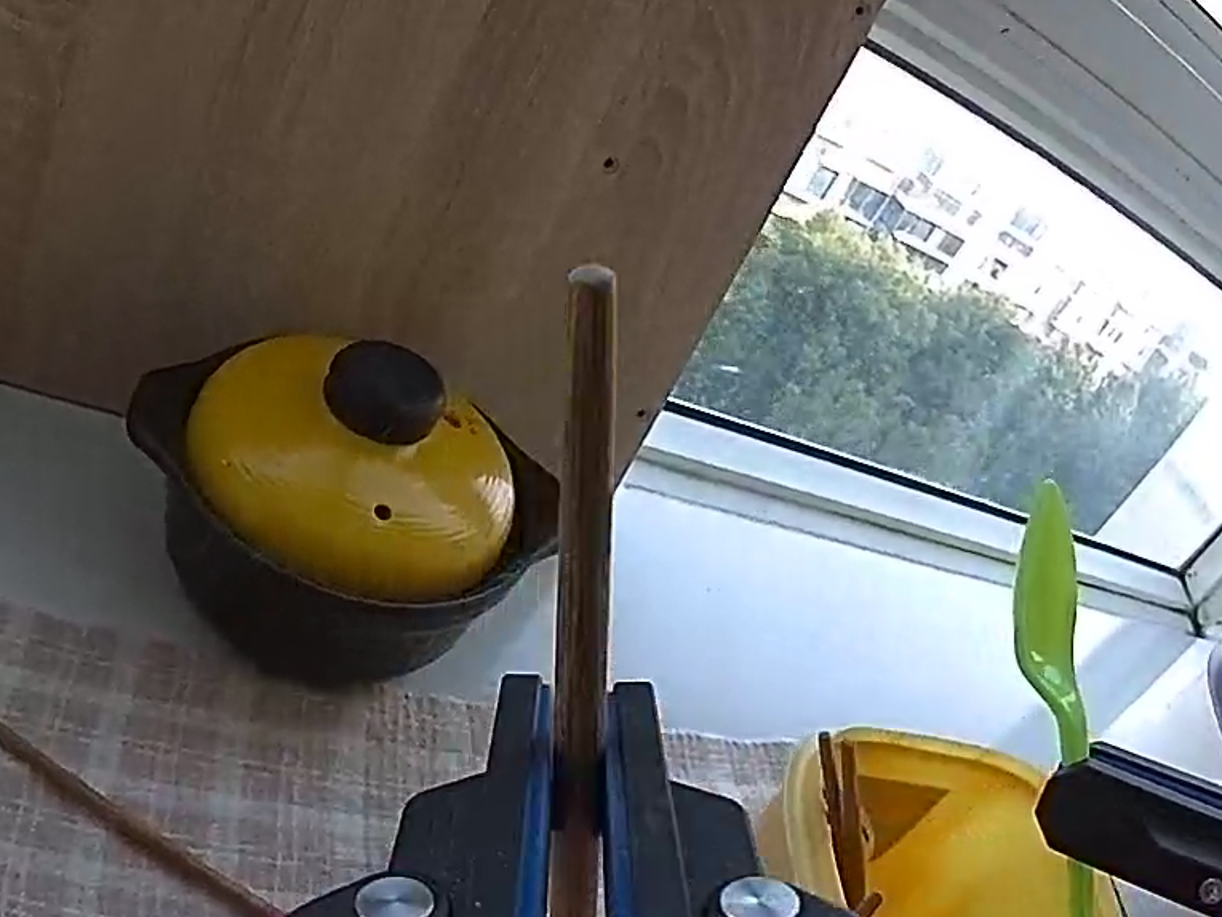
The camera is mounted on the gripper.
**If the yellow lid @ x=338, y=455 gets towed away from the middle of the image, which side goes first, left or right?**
left

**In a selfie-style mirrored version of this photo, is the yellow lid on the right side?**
yes

